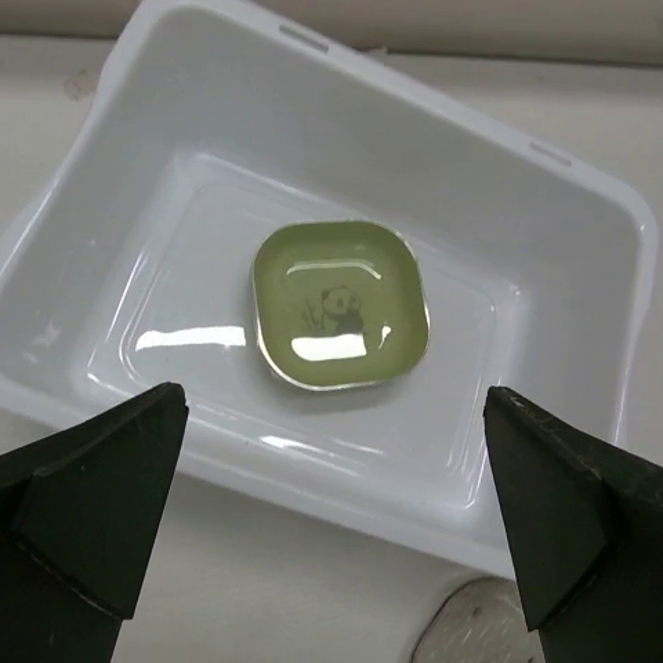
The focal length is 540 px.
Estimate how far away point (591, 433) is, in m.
0.399
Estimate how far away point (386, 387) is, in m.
0.491
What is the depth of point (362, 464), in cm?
46.9
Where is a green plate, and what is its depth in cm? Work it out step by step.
Position in the image: (339, 290)
Edge pixels: (257, 311), (423, 297)
Size in pixels = √((423 - 257)² + (311 - 297)²) = 167 px
Real size ≈ 14.2 cm
Distance = focal length × real size / size in pixels = 540 × 14.2 / 167 = 45.9 cm
